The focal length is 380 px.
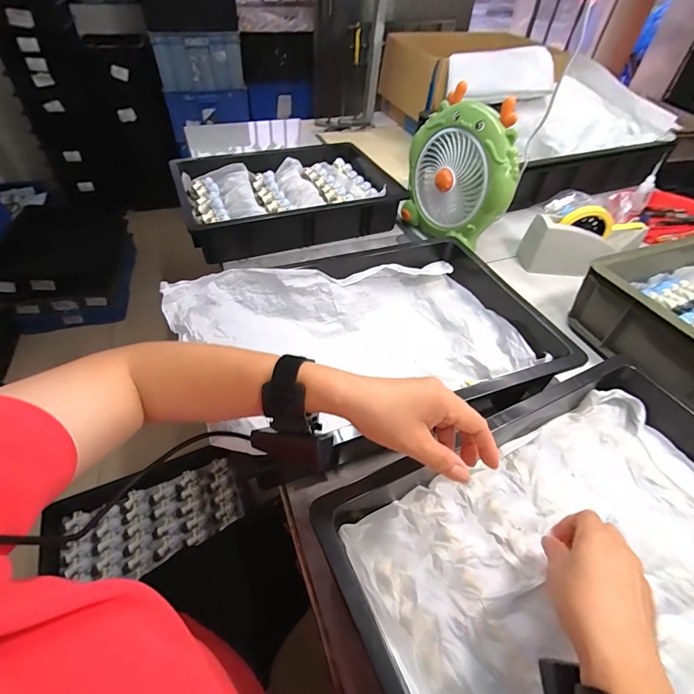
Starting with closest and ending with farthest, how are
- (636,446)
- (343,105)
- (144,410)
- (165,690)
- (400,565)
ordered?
1. (165,690)
2. (144,410)
3. (400,565)
4. (636,446)
5. (343,105)

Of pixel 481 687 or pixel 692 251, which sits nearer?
pixel 481 687

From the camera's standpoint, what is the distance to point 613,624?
26.0 centimetres

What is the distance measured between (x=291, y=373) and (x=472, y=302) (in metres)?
0.405

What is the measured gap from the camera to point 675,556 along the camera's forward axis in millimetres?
387

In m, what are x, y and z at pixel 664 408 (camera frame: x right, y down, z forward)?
(0.371, 0.070, 0.467)

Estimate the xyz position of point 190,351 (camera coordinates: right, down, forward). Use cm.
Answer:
(-13.1, 0.3, 31.7)

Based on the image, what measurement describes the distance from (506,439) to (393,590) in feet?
0.648

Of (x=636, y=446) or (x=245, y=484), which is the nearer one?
(x=636, y=446)

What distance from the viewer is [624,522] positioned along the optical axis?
40.6cm

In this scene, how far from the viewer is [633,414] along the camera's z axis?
1.569 ft

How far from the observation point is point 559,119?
94.4 cm

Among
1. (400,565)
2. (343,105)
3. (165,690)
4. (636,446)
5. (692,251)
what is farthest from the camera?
(343,105)

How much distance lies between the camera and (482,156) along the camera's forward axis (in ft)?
2.052

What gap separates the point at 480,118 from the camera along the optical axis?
604 millimetres

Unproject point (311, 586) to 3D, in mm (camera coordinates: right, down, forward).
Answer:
(-36, 232, 389)

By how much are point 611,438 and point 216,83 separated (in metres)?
2.800

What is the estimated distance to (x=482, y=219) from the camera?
0.662 meters

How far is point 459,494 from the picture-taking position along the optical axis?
1.364 ft

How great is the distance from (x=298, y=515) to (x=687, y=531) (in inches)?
15.38

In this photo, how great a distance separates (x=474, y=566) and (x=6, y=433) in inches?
14.89

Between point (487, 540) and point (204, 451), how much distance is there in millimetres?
790

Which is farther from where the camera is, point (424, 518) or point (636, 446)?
point (636, 446)
